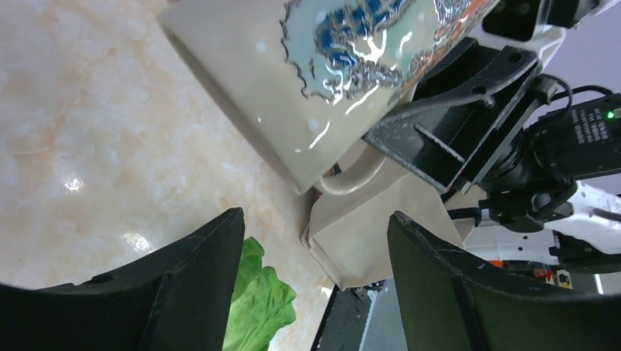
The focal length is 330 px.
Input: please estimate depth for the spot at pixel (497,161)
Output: about 245 mm
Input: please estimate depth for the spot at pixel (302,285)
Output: about 545 mm
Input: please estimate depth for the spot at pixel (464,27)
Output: about 144 mm
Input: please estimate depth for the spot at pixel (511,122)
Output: about 214 mm
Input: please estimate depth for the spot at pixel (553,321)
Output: about 47 mm
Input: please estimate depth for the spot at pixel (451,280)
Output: about 80 mm
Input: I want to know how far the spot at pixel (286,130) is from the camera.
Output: about 124 mm
